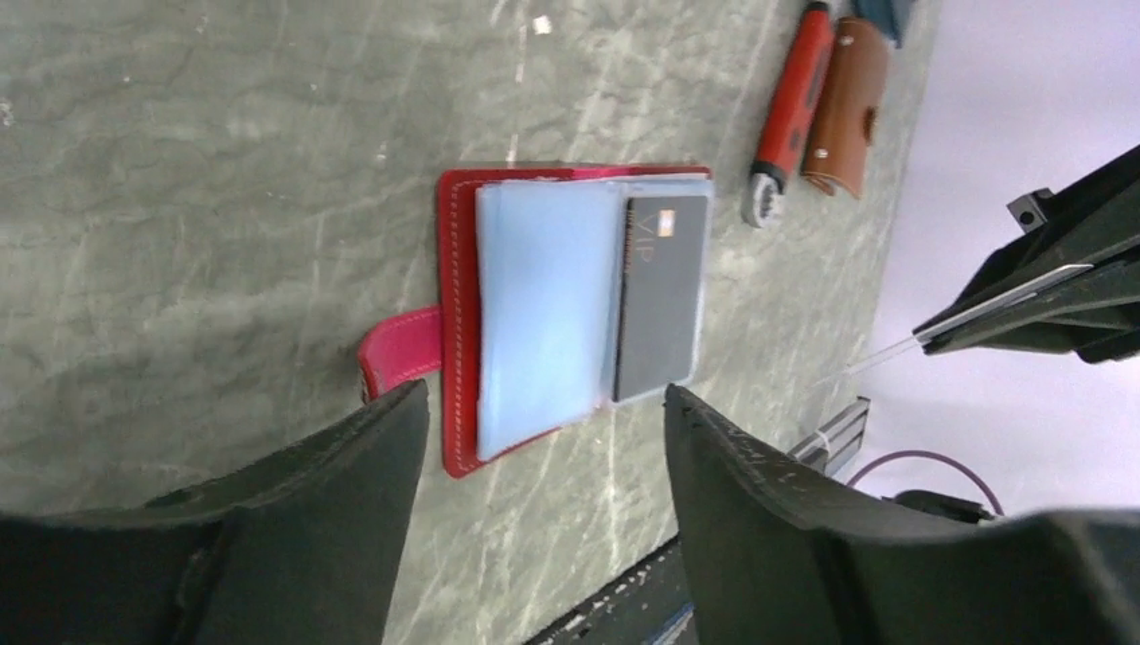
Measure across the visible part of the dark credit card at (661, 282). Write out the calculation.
Actual size ≈ 8.5 cm
Edge pixels: (654, 389), (668, 197)
Apparent size = √((668 - 654)² + (389 - 197)²) = 193 px
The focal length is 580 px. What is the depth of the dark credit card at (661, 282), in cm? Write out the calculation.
Distance from the camera = focal length · actual size / apparent size = 580 · 8.5 / 193 = 25.5 cm
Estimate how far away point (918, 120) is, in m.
0.673
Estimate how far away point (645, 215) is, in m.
0.231
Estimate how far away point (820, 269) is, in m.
0.474
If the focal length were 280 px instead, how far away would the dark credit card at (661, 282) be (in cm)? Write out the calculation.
Distance from the camera = focal length · actual size / apparent size = 280 · 8.5 / 193 = 12.3 cm
